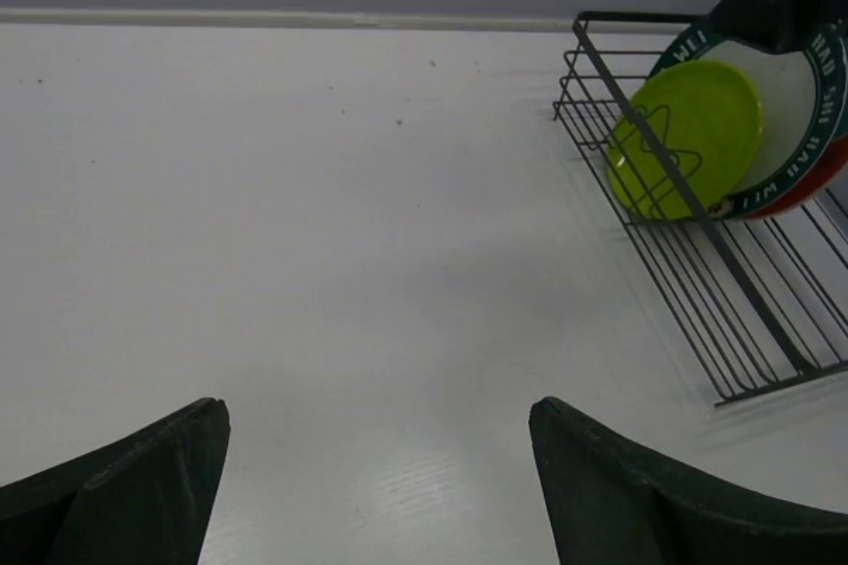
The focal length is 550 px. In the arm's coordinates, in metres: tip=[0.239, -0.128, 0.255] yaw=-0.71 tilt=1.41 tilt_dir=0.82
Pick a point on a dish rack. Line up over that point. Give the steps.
Dish rack: pixel (752, 289)
Going straight down, the gripper lands at: (306, 553)
Offset right in the picture ≈ 0.334 m
Offset up in the picture ≈ 0.199 m
Picture right, in the arm's axes = (cos(yaw), sin(yaw)) = (cos(-0.71), sin(-0.71)) = (0.758, -0.652)
Picture up, in the arm's axes = (-sin(yaw), cos(yaw)) = (0.652, 0.758)
Move = offset right · picture right + offset up · picture up = 0.334 · (0.758, -0.652) + 0.199 · (0.652, 0.758) = (0.383, -0.067) m
Goal = tip + move = (0.239, -0.128) + (0.383, -0.067) = (0.622, -0.195) m
Length of the move = √(0.383² + (-0.067)²) = 0.389 m
Lined up already (within 0.02 m)? 0.389 ≥ 0.02, so no
